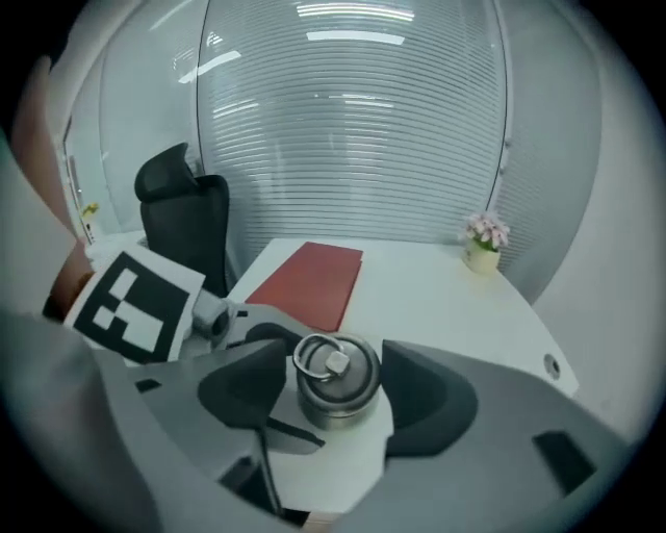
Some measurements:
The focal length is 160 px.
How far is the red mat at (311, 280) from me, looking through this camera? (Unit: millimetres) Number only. 316
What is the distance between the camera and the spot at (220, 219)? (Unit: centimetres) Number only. 41.0
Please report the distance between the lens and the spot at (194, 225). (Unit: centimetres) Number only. 38.0
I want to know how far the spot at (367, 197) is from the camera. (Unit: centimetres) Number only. 48.5
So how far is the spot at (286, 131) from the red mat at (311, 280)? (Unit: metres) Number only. 0.452
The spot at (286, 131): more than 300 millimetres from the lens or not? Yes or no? yes
